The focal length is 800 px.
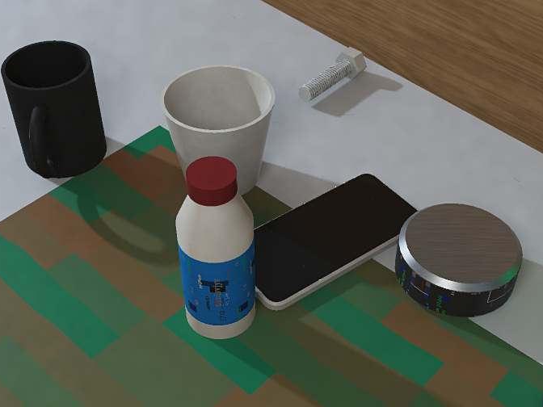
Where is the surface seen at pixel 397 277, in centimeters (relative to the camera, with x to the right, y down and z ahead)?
(9.0, 5.3, 57.0)

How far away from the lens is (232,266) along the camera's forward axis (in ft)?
1.61

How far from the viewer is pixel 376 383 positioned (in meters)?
0.51

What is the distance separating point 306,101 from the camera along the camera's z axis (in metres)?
0.72

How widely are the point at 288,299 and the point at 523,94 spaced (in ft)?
1.55

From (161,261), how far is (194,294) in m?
0.08

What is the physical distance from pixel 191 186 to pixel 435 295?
0.19m

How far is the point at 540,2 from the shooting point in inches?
32.25

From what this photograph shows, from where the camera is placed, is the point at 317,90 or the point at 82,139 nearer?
the point at 82,139

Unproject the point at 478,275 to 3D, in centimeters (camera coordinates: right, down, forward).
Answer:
(13.8, 4.8, 53.2)

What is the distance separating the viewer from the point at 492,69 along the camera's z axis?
2.977 ft

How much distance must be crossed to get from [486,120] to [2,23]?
1.830 ft

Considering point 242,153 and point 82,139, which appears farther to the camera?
point 82,139

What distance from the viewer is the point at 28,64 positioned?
646mm

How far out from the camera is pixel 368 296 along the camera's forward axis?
0.56m

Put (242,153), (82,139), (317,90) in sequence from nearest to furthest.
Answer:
(242,153) → (82,139) → (317,90)

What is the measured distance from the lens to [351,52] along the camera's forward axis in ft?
2.45

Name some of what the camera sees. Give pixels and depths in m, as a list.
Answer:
- cup [220, 109]: 0.655 m
- can [457, 260]: 0.542 m
- phone [326, 239]: 0.594 m
- bottle [216, 250]: 0.478 m
